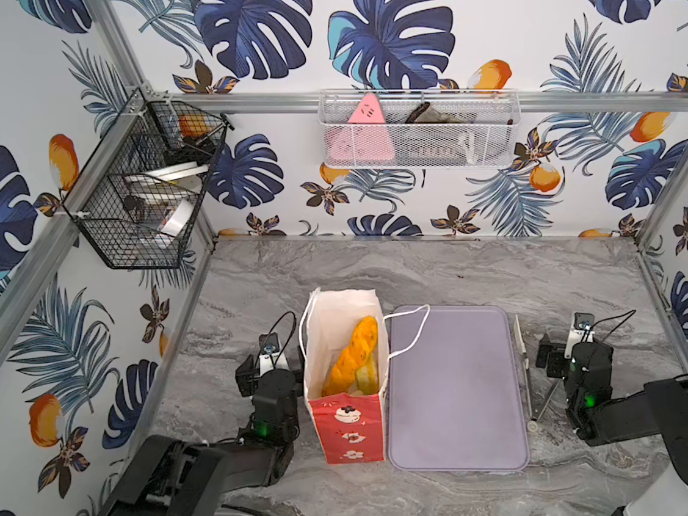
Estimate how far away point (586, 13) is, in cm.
83.2
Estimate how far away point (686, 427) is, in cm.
49.4
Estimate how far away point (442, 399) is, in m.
0.943
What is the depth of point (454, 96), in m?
0.952
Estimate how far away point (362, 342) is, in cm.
85.5
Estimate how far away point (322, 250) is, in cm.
121.3
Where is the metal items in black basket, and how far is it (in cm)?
(162, 198), 83.4 cm
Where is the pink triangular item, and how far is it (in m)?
(364, 138), 0.885 m
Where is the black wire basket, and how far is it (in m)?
(140, 198), 0.825 m
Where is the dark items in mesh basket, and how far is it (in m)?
(429, 135), 0.960 m
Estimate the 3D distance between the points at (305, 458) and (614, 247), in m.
0.934
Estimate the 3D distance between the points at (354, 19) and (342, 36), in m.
0.040
